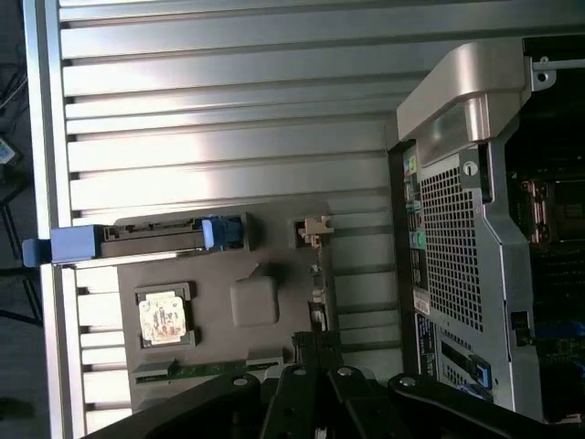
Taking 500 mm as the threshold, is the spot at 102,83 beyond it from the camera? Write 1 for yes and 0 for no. 0
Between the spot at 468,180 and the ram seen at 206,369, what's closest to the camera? the spot at 468,180
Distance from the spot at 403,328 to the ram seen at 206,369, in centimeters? roughly 19.8 cm
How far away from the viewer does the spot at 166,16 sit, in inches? roughly 14.7 in
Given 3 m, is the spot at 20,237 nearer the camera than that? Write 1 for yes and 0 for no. 1
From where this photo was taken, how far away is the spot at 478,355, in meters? roughly 0.237 m
